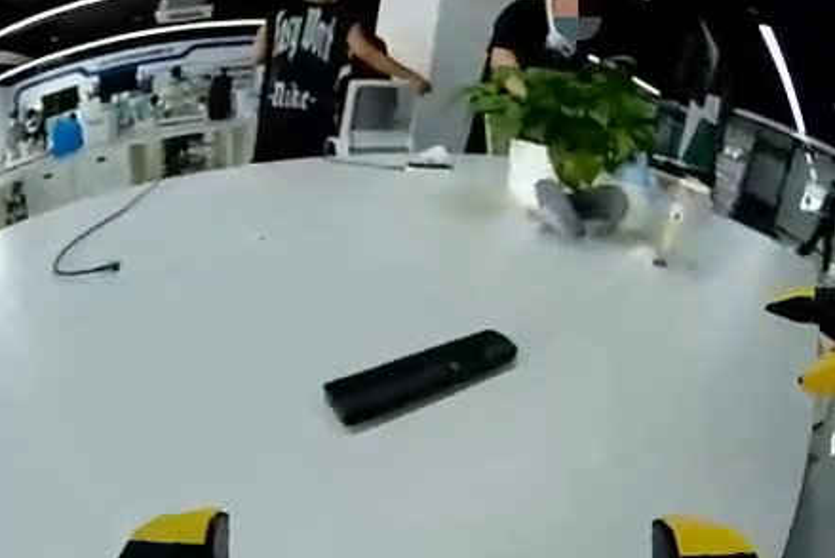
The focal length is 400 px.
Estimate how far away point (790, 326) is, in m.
0.480
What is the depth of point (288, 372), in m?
0.278
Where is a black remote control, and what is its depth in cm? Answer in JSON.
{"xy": [419, 376], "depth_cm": 27.8}
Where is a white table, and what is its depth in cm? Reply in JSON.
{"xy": [196, 324], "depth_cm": 30.8}
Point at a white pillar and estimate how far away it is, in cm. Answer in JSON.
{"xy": [444, 29], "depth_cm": 244.6}
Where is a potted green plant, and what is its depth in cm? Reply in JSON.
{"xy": [573, 143], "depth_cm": 61.4}
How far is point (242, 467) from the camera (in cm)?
20.2
